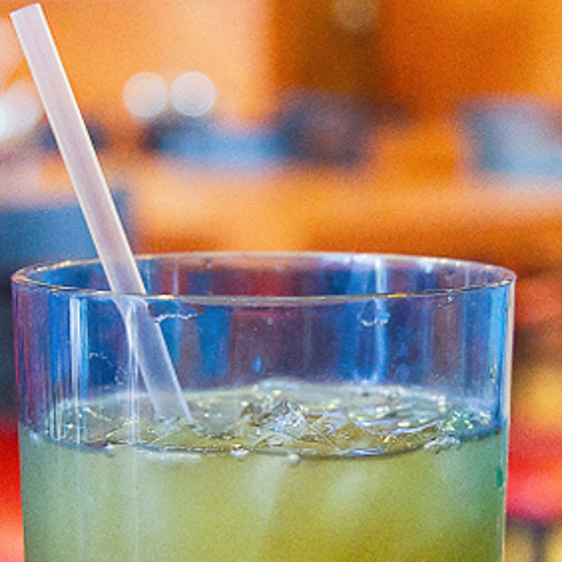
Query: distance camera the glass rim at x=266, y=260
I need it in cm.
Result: 49.7
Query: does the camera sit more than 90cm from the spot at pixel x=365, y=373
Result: No
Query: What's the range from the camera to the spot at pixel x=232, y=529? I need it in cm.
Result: 44.2
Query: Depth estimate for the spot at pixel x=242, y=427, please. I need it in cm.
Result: 45.0
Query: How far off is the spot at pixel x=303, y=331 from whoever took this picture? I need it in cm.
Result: 44.2
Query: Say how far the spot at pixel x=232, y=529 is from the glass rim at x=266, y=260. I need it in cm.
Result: 7.7
